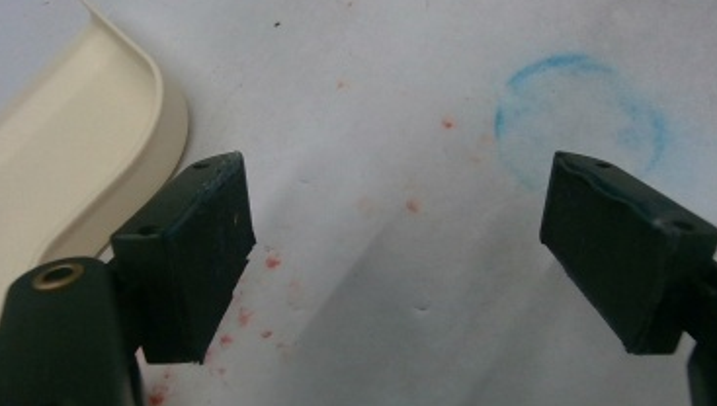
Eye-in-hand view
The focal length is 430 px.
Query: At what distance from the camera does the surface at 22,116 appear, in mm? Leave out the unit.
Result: 186
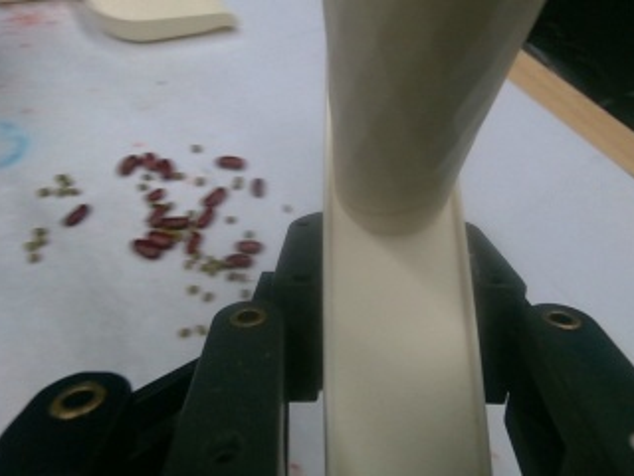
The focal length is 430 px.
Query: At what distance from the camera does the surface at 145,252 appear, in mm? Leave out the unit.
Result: 235
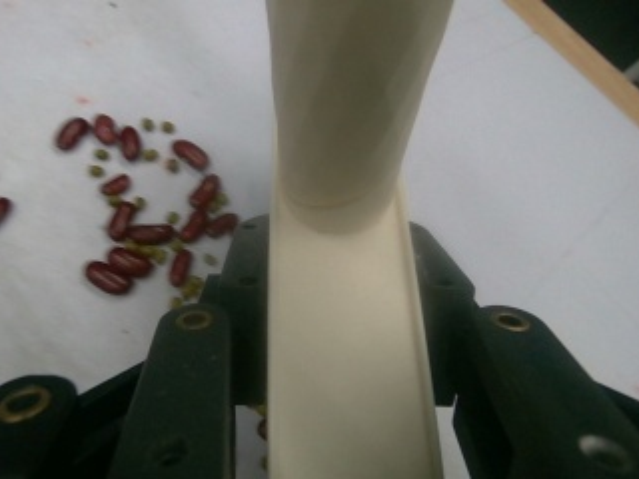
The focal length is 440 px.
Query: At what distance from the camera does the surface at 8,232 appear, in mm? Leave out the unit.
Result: 139
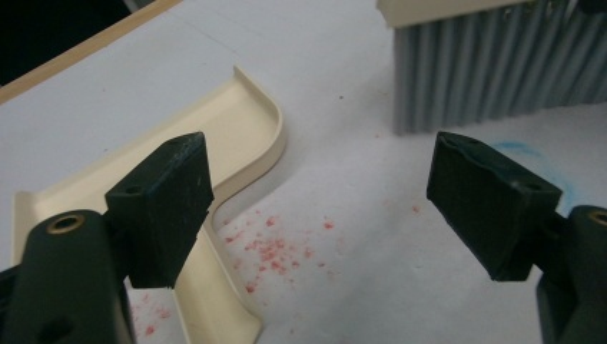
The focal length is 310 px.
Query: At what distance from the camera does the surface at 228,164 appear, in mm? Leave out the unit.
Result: 202
